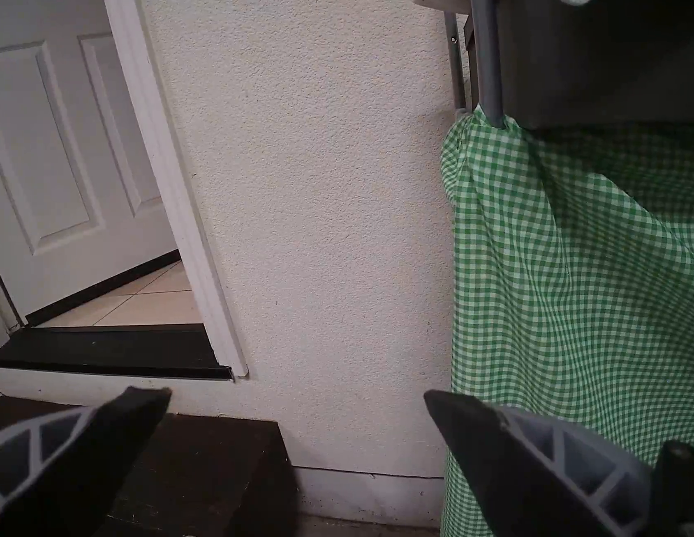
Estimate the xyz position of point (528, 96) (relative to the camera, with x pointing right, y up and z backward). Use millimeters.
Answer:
(91, 86, -199)

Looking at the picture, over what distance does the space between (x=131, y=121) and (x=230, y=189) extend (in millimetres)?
922

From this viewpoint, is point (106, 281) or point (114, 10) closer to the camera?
point (114, 10)

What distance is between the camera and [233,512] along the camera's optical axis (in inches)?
23.65

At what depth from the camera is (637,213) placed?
214 mm

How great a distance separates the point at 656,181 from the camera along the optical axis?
0.725ft

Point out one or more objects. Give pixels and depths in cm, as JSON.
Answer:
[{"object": "dark chest", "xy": [173, 513], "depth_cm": 60.4}]

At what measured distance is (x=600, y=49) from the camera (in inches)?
6.97

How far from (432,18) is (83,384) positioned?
1.043 metres

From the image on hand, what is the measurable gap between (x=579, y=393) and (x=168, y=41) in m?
0.645

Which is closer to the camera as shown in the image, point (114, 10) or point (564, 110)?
point (564, 110)

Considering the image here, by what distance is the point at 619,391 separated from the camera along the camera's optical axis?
280 mm

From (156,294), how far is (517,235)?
3.755ft

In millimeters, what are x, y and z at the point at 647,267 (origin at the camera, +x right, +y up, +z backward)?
(180, 2, -233)

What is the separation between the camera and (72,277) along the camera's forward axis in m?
1.144

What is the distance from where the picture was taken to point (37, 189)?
1.041 meters

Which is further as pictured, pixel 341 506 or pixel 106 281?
pixel 106 281

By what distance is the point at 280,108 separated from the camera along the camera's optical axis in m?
0.552
